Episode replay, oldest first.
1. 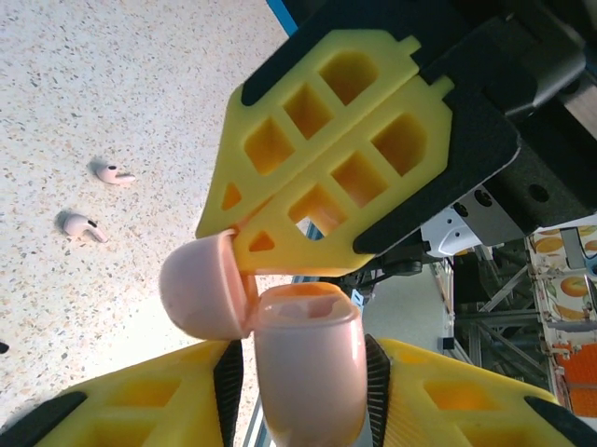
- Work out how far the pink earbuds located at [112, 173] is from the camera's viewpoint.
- 288 mm.
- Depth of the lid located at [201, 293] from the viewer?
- 67 mm.
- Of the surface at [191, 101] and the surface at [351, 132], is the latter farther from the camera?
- No.
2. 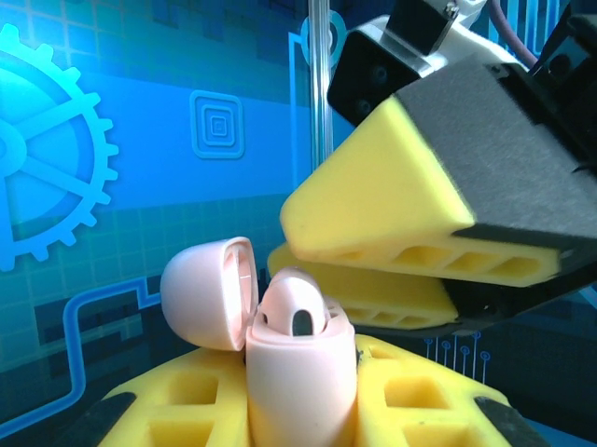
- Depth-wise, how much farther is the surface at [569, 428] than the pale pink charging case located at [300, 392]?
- 549 mm.
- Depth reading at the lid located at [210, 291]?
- 73 mm.
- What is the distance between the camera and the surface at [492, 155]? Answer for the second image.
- 77 mm.
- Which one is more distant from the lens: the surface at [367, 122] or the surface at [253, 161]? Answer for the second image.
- The surface at [253, 161].
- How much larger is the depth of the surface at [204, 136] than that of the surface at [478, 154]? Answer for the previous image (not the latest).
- 321 mm.
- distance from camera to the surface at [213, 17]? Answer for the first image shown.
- 446 mm.
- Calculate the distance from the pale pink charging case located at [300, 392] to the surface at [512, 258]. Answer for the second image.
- 57 mm.
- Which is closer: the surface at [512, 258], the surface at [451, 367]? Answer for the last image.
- The surface at [512, 258].
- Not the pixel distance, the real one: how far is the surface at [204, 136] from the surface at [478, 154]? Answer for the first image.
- 358 mm.
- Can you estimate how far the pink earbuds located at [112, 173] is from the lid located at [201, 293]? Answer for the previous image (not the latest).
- 261 mm.
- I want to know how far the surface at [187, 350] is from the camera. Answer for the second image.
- 630 mm.
